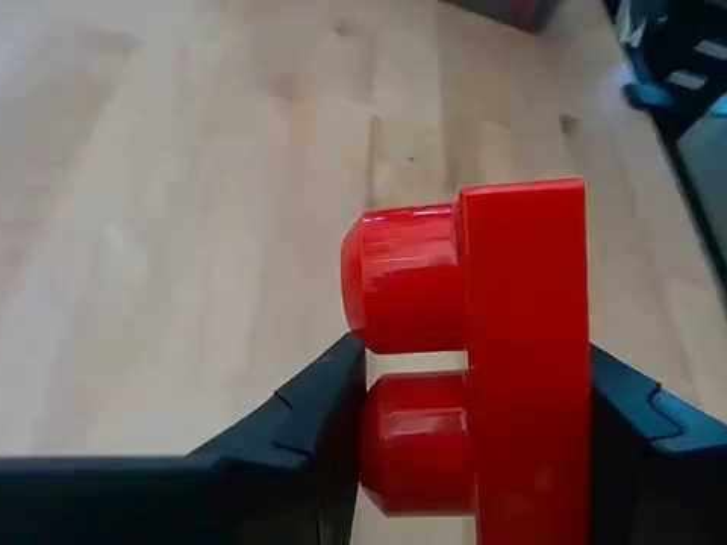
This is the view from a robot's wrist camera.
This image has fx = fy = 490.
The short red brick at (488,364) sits 7.2 cm from the camera.
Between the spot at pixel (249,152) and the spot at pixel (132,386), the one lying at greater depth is the spot at pixel (249,152).
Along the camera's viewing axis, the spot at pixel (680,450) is 5.6 cm out.
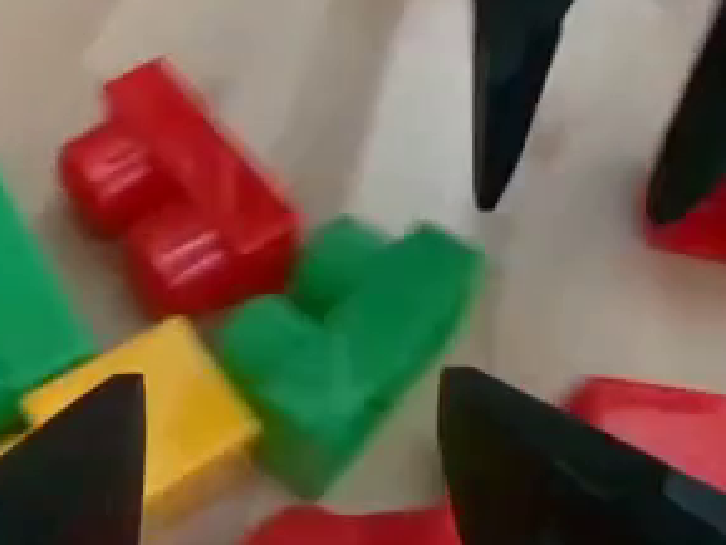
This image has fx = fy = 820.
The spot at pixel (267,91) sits 26.5 cm from the camera.
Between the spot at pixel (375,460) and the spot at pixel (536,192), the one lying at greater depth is the spot at pixel (536,192).
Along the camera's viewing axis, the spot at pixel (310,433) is 16.6 cm out.
